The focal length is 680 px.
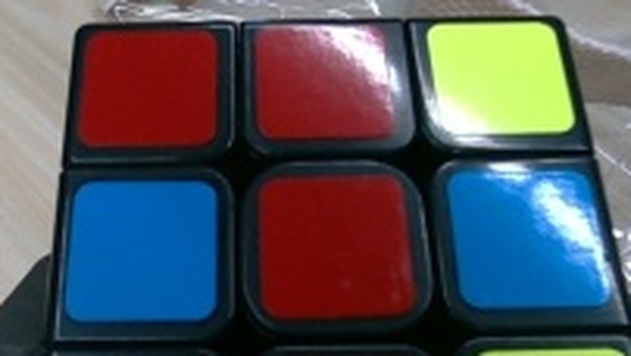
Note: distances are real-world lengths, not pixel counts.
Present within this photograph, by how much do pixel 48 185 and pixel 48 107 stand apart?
0.107 ft

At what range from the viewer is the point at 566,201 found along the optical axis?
0.212ft

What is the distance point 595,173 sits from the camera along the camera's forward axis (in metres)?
0.067

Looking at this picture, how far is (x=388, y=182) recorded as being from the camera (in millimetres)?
64

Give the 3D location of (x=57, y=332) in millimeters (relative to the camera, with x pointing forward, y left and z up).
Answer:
(57, 23, -14)

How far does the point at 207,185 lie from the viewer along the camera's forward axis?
6.4cm

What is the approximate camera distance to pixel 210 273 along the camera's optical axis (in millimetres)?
60

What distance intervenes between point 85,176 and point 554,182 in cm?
4.4

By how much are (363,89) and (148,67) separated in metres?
0.022

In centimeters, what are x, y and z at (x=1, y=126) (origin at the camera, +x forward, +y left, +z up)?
(23.3, 11.1, 1.8)

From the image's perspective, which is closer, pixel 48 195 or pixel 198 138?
pixel 198 138

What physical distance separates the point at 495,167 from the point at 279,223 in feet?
0.069

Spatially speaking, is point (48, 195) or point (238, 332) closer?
point (238, 332)

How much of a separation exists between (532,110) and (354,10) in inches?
8.68

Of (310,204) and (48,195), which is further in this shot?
(48,195)

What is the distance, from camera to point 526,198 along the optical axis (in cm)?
6.5

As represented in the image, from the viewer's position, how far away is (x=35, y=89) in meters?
0.243

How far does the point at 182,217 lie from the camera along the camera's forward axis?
6.2 cm

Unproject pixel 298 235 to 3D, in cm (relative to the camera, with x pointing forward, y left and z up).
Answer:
(6.2, 0.2, -0.5)

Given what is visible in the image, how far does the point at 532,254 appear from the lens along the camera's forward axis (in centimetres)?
6.2

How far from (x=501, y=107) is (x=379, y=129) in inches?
0.48
